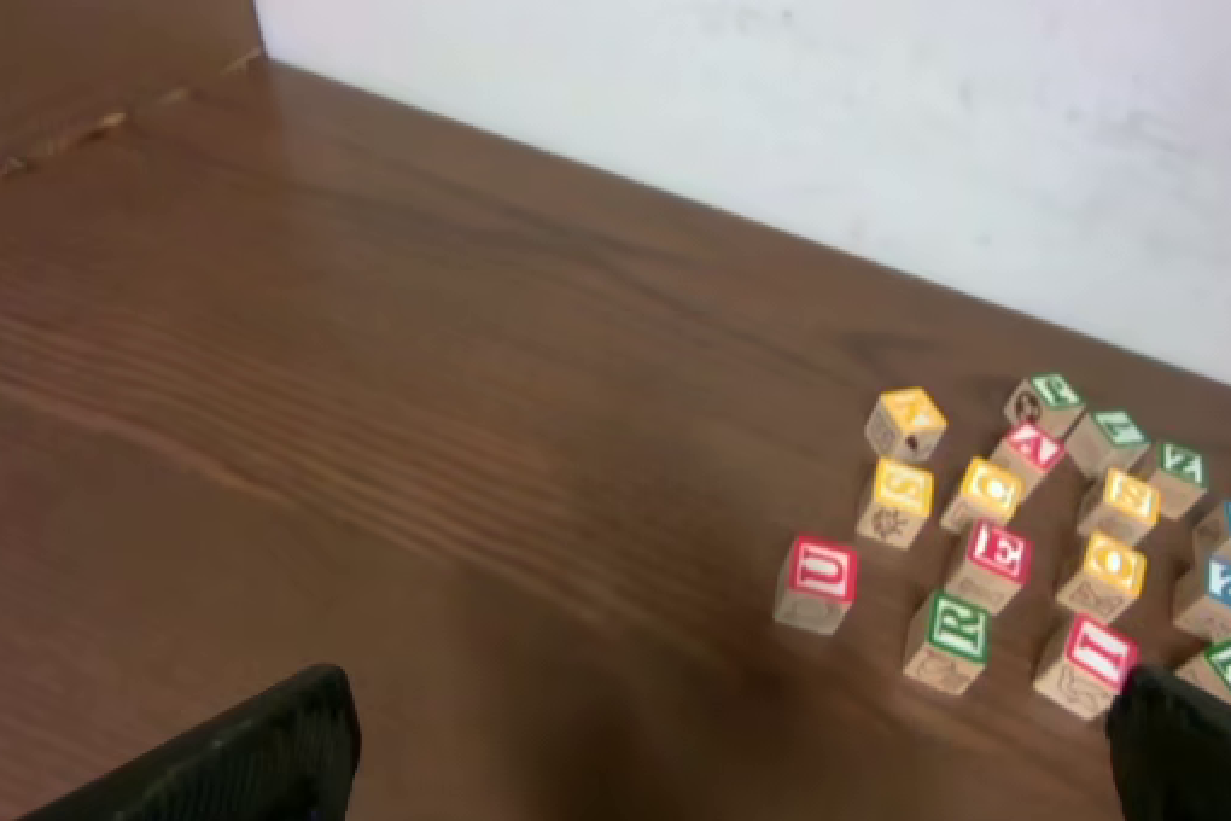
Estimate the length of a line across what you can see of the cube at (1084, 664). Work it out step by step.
Real size: about 4.0 cm
Endpoints: (1063, 705), (1104, 628)
Size in pixels = sqrt((1104 - 1063)^2 + (705 - 628)^2) = 87 px
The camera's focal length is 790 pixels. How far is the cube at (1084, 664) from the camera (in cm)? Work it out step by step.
Depth = focal length * real size / size in pixels = 790 * 4.0 / 87 = 36.3 cm
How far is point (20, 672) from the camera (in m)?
0.292
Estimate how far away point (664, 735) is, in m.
0.323
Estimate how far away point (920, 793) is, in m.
0.327
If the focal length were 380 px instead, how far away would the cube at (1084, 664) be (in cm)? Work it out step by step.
Depth = focal length * real size / size in pixels = 380 * 4.0 / 87 = 17.5 cm
